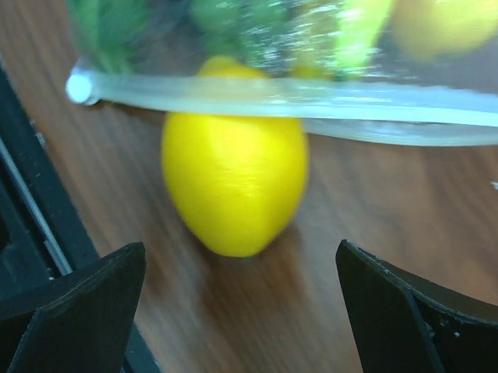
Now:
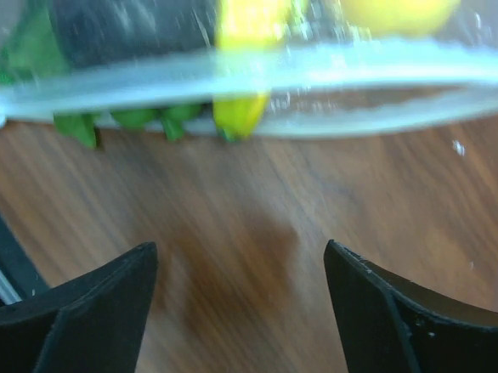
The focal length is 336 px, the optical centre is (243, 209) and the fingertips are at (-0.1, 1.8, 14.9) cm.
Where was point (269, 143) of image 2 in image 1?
[324, 169]
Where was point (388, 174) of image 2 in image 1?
[431, 207]
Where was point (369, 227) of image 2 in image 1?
[409, 253]
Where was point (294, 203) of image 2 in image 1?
[341, 227]
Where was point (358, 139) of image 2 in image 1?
[404, 172]
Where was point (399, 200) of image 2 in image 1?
[440, 231]
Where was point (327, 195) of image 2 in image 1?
[373, 222]
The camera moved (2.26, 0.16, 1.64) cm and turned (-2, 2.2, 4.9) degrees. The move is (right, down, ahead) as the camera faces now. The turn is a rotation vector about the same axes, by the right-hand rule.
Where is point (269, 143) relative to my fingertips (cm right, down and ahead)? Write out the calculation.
In image 1: (324, 169)
Lens distortion: small
With the camera's turn undone = (324, 169) rotated by (2, -2.2, -4.9) degrees = (307, 151)
Parallax in x = 307 - 269 = 38 px
Pixels from centre = 307 - 243 = 64 px
Depth = (focal length * move right - pixels from centre * move ahead) / parallax = (336 * 2.26 - 64 * 1.64) / 38 = (759.36 - 104.96) / 38 = 654.4 / 38 = 17.2 cm
Right of the camera = (x - centre x) * depth / focal length = (269 - 243) * 17.2 / 336 = 1.3 cm
Down from the camera = (y - centre y) * depth / focal length = (143 - 209) * 17.2 / 336 = -3.4 cm
From the fingertips = (right, down, depth) - fingertips = (1.3, -3.4, 17.2) - (-0.1, 1.8, 14.9) = (1.4, -5.2, 2.3) cm
Between the fingers? no
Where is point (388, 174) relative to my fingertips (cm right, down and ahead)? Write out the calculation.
In image 1: (431, 207)
Lens distortion: small
With the camera's turn undone = (431, 207) rotated by (2, -2.2, -4.9) degrees = (413, 180)
Parallax in x = 413 - 388 = 25 px
Pixels from centre = 413 - 243 = 170 px
Depth = (focal length * move right - pixels from centre * move ahead) / parallax = (336 * 2.26 - 170 * 1.64) / 25 = (759.36 - 278.8) / 25 = 480.56 / 25 = 19.2 cm
Right of the camera = (x - centre x) * depth / focal length = (388 - 243) * 19.2 / 336 = 8.3 cm
Down from the camera = (y - centre y) * depth / focal length = (174 - 209) * 19.2 / 336 = -2.0 cm
From the fingertips = (right, down, depth) - fingertips = (8.3, -2.0, 19.2) - (-0.1, 1.8, 14.9) = (8.4, -3.8, 4.3) cm
Between the fingers? no
